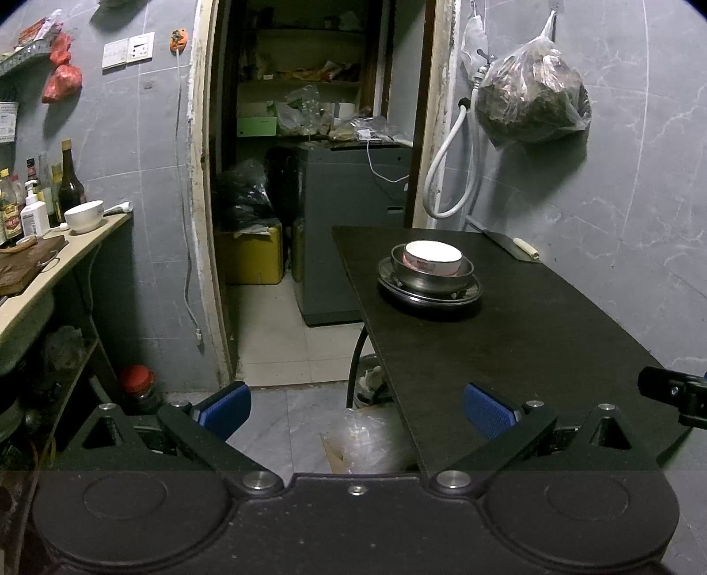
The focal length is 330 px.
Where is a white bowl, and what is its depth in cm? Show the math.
Location: (438, 258)
Edge pixels: (403, 251), (460, 263)
Apparent size = sqrt((460 - 403)**2 + (263 - 251)**2) = 58 px
Actual size ~ 8.2 cm
Depth = focal length * actual size / apparent size = 330 * 8.2 / 58 = 46.7 cm
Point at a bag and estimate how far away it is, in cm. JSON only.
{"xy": [531, 96], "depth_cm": 48.6}
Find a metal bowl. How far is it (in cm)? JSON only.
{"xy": [423, 282], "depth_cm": 43.6}
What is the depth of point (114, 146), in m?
0.68
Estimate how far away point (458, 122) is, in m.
0.81
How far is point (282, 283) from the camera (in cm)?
196.5
